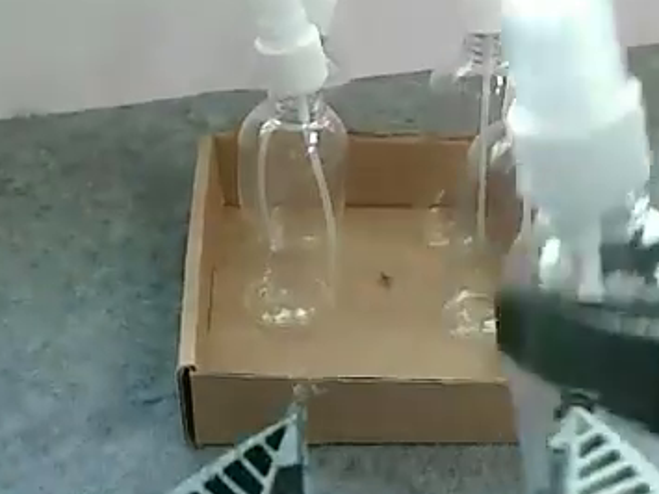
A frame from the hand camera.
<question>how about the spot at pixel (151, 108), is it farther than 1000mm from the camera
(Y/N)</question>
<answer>N</answer>
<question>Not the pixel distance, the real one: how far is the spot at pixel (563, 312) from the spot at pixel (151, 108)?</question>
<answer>378mm</answer>
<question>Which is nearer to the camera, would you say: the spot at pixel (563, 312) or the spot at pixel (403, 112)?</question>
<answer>the spot at pixel (563, 312)</answer>
